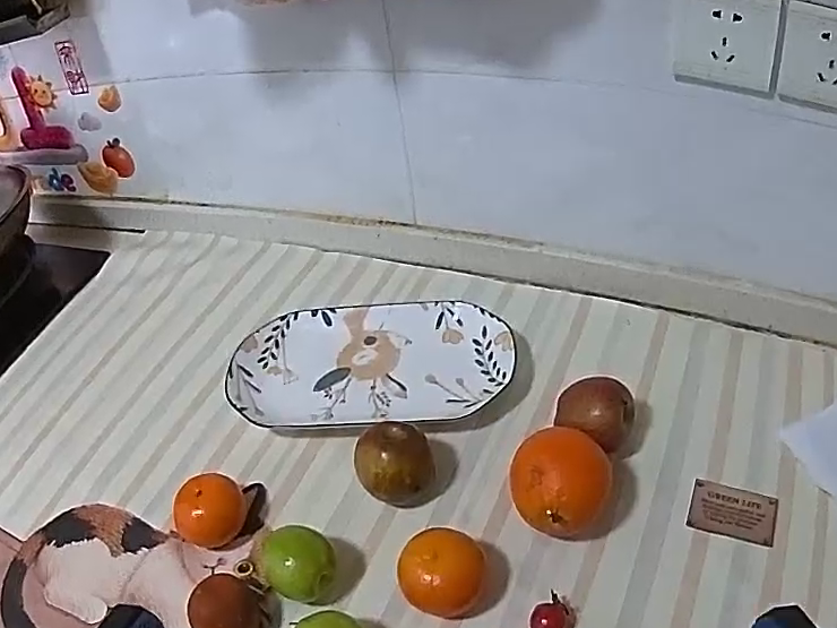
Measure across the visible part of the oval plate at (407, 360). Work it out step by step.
Actual span ≈ 27.9 cm
Edge pixels: (227, 371), (516, 358)
Span in pixels = √((516 − 227)² + (371 − 358)²) = 289 px
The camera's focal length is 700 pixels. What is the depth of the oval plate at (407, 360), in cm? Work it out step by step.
Depth = focal length × actual span / span in pixels = 700 × 27.9 / 289 = 67.6 cm
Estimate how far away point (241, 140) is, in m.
0.75
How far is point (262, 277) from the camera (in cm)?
80.0
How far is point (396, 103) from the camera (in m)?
0.65
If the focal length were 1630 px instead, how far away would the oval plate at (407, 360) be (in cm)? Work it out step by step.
Depth = focal length × actual span / span in pixels = 1630 × 27.9 / 289 = 157.4 cm
